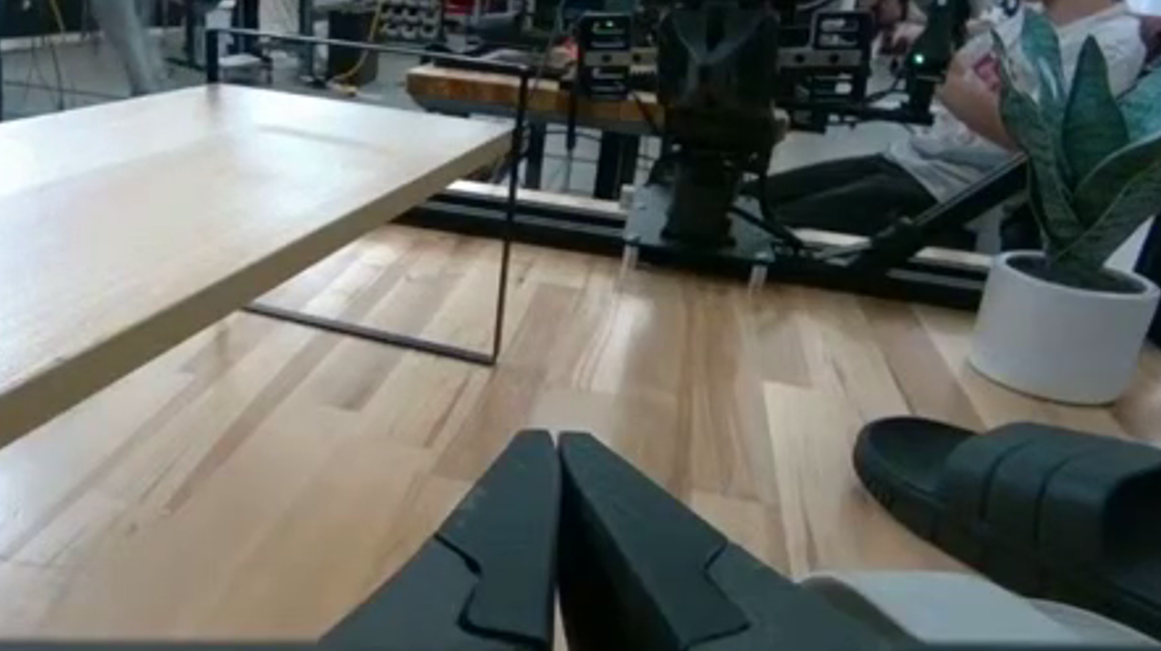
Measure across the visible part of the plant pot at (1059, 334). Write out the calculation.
Actual size ≈ 7.5 cm
Opposite edges: (1046, 398), (1073, 289)
Size in the image = √((1073 − 1046)² + (398 − 289)²) = 112 px
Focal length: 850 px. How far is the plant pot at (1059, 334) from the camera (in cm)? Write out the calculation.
Depth = focal length × actual size ÷ size in the image = 850 × 7.5 ÷ 112 = 56.9 cm
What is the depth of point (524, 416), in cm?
47.8
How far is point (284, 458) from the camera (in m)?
0.423
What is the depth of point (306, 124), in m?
0.439
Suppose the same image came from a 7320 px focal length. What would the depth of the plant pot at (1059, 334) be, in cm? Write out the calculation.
Depth = focal length × actual size ÷ size in the image = 7320 × 7.5 ÷ 112 = 490.2 cm
